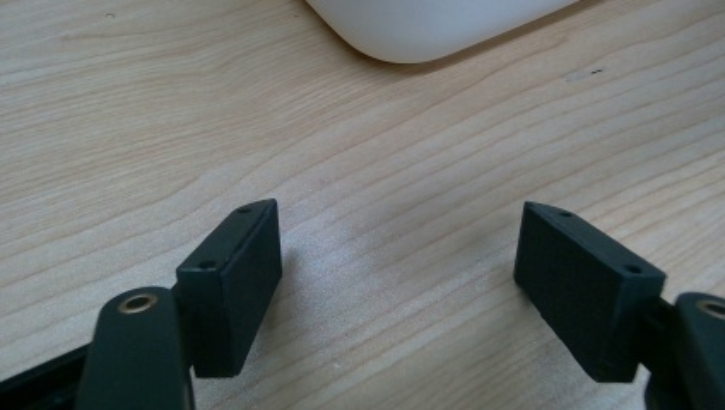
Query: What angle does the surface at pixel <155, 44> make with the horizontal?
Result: 0°
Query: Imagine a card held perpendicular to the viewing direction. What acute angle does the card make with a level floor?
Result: 29°
